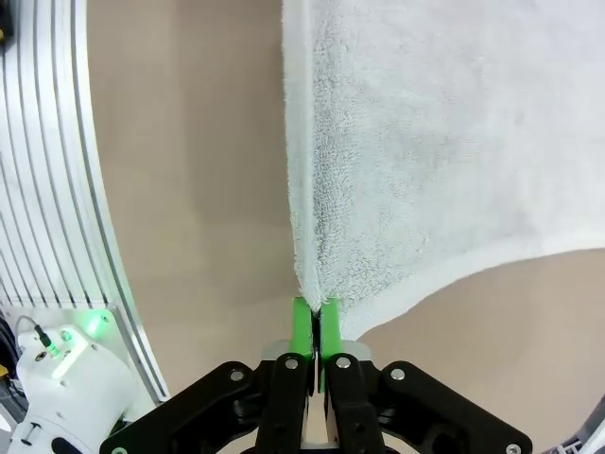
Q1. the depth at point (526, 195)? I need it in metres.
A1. 0.188

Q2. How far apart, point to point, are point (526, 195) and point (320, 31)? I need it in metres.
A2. 0.159

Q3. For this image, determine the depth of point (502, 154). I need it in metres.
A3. 0.178

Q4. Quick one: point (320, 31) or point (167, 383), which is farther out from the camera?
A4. point (167, 383)

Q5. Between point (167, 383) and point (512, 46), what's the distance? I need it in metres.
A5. 0.359

